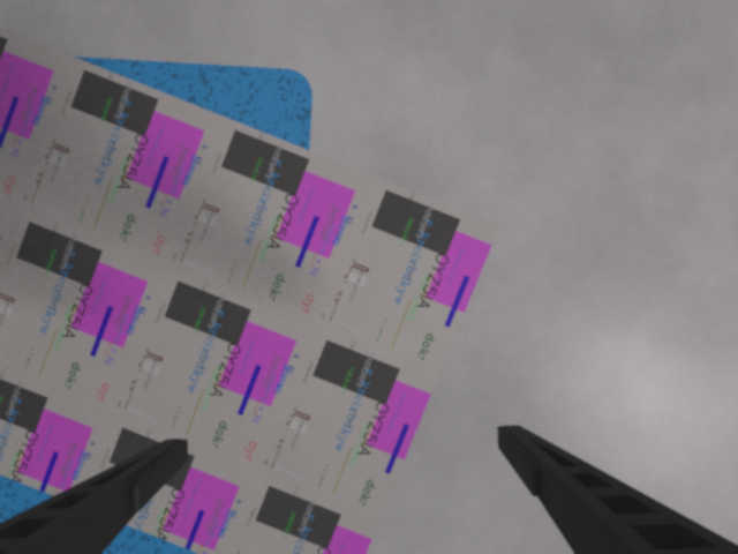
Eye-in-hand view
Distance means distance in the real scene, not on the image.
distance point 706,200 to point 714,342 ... 70 mm
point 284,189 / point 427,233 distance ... 74 mm
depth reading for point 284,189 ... 203 mm
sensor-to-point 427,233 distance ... 202 mm
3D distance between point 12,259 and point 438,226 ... 214 mm
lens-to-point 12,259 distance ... 206 mm
